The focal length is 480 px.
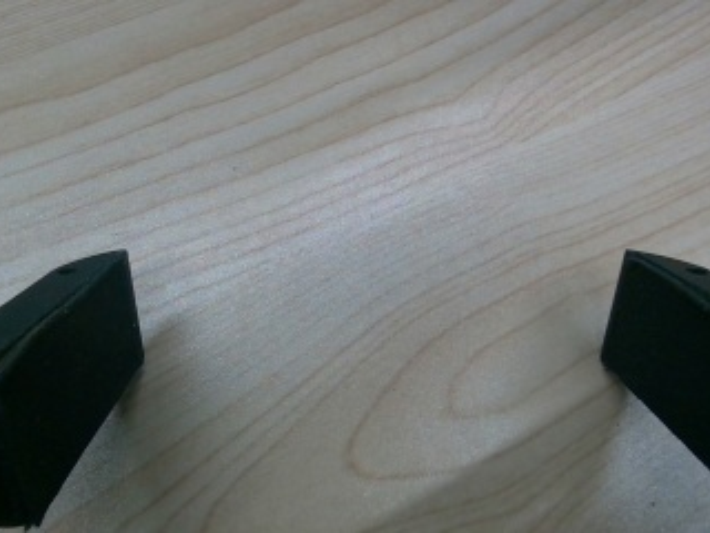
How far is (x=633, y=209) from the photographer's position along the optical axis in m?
0.112

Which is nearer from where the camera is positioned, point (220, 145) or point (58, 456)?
point (58, 456)

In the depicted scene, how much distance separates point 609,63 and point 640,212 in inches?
1.79

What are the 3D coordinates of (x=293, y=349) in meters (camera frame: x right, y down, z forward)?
(-0.012, 0.016, 0.094)

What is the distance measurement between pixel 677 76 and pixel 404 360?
0.107m

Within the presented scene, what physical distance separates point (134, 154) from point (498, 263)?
86 mm

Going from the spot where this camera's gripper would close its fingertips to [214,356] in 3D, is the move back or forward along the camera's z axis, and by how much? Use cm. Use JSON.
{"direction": "back", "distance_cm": 2.1}

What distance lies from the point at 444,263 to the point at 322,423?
4.1 cm

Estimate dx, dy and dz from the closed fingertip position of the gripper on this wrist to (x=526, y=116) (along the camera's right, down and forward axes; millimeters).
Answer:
(38, -44, 8)

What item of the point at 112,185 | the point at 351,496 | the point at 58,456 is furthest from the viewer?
the point at 112,185

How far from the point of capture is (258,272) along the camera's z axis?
3.93 inches

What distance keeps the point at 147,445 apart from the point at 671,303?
8.9 cm

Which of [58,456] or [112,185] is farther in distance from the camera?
[112,185]

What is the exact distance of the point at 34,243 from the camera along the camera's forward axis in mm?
99

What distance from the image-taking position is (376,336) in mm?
96

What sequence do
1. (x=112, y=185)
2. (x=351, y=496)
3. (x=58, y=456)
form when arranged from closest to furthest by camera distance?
(x=58, y=456) → (x=351, y=496) → (x=112, y=185)

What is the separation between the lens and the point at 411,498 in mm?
84

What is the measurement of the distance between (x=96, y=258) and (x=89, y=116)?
53 millimetres

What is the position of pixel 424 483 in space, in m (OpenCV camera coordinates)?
(0.012, 0.038, 0.085)

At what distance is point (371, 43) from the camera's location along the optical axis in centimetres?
12.7

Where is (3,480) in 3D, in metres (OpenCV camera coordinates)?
(-0.042, 0.025, 0.054)

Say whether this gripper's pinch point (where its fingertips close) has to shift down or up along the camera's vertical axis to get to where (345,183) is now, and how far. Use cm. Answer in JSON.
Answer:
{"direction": "up", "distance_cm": 2.6}

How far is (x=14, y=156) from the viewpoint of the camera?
10.7cm

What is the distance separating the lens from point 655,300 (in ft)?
0.247

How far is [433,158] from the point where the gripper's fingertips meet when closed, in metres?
0.035

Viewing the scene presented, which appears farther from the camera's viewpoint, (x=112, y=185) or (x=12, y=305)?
(x=112, y=185)

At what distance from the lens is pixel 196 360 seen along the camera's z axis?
92mm
